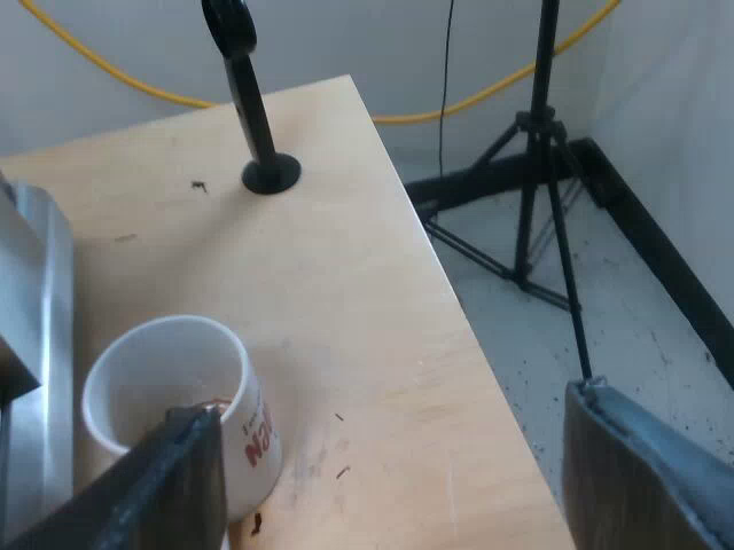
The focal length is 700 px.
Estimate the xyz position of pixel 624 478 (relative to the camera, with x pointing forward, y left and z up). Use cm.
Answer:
(9.5, -3.3, -2.6)

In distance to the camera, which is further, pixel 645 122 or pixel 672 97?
pixel 645 122

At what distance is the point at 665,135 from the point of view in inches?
50.03

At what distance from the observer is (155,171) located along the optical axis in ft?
1.973

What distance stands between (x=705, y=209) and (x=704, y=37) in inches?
11.18

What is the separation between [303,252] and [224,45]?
0.155m

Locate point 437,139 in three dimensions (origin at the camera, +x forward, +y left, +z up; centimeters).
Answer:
(143.2, -12.3, 30.4)

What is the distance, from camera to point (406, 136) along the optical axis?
4.609 feet

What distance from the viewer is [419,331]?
0.471 m

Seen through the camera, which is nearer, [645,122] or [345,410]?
[345,410]

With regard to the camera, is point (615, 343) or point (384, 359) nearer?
point (384, 359)

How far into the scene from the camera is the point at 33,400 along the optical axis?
0.396 m

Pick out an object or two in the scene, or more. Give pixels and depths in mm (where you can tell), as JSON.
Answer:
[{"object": "white mug", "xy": [172, 390], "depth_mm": 399}, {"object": "wooden table", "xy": [344, 297], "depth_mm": 495}, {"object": "tripod", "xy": [539, 183]}]

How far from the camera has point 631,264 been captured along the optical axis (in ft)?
4.783

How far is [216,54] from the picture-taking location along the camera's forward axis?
111.6 cm

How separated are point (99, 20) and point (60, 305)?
71.8 centimetres

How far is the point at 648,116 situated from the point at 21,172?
1093 millimetres

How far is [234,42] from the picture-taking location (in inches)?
19.03
